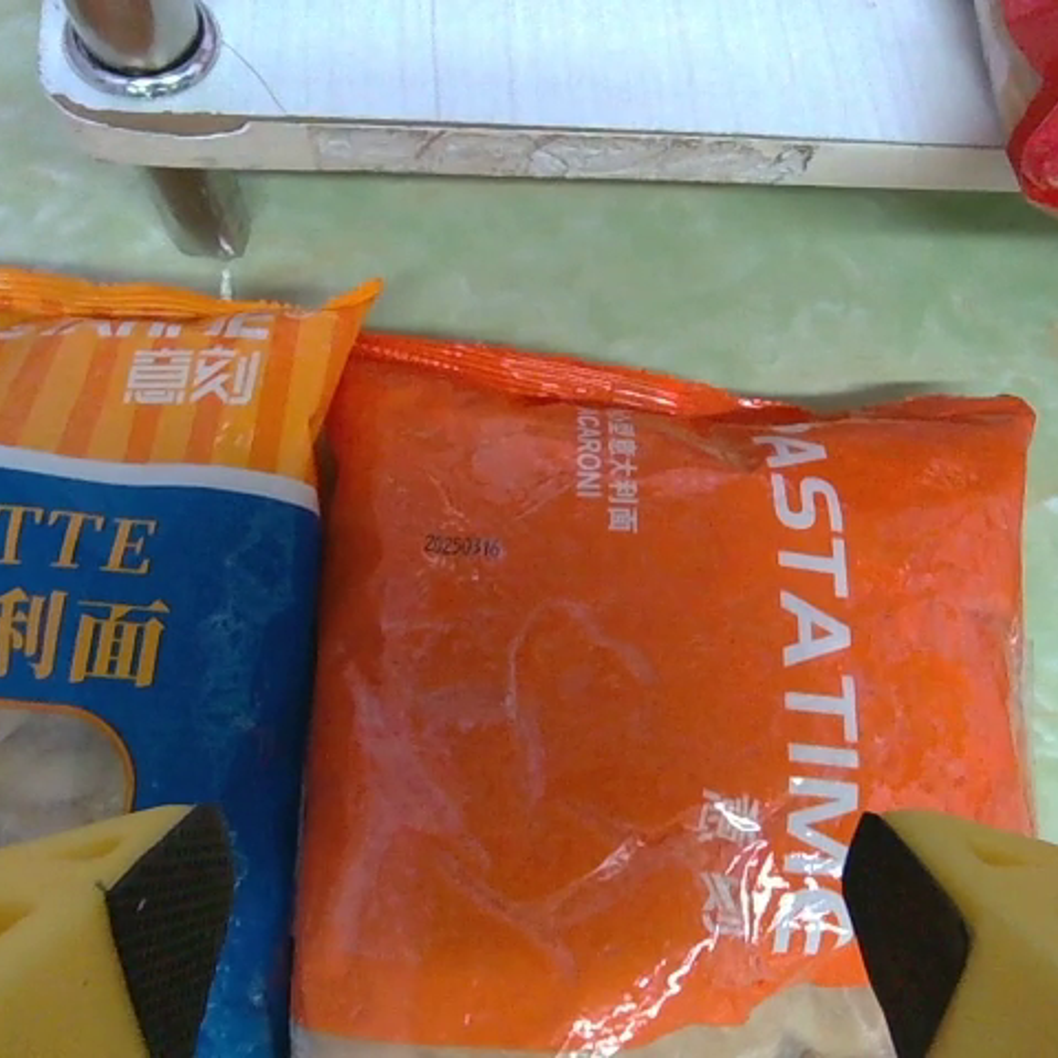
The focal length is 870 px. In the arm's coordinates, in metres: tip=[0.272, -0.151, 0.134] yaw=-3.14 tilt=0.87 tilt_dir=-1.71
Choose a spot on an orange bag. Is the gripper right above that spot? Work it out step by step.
Orange bag: at (666, 662)
Where the gripper would land: (484, 815)
Offset right in the image: about 0.034 m
Offset up in the image: about 0.029 m
Image right, in the arm's axes = (cos(yaw), sin(yaw)) = (cos(-3.14), sin(-3.14)) = (-1.000, -0.002)
Image up, in the arm's axes = (-sin(yaw), cos(yaw)) = (0.002, -1.000)
Move = offset right * image right + offset up * image up = 0.034 * (-1.000, -0.002) + 0.029 * (0.002, -1.000) = (-0.034, -0.029) m
New position = tip + move = (0.272, -0.151) + (-0.034, -0.029) = (0.238, -0.180) m
Length of the move = sqrt((-0.034)^2 + (-0.029)^2) = 0.045 m
Lined up (within 0.02 m)? 0.045 >= 0.02, so no
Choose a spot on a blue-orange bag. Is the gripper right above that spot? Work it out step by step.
Blue-orange bag: at (27, 662)
Where the gripper would land: (484, 815)
Offset right in the image: about -0.085 m
Offset up in the image: about 0.025 m
Image right, in the arm's axes = (cos(yaw), sin(yaw)) = (cos(-3.14), sin(-3.14)) = (-1.000, -0.002)
Image up, in the arm's axes = (-sin(yaw), cos(yaw)) = (0.002, -1.000)
Move = offset right * image right + offset up * image up = -0.085 * (-1.000, -0.002) + 0.025 * (0.002, -1.000) = (0.085, -0.025) m
New position = tip + move = (0.272, -0.151) + (0.085, -0.025) = (0.357, -0.176) m
Length of the move = sqrt(0.085^2 + (-0.025)^2) = 0.089 m
Lined up (within 0.02 m)? 0.089 >= 0.02, so no
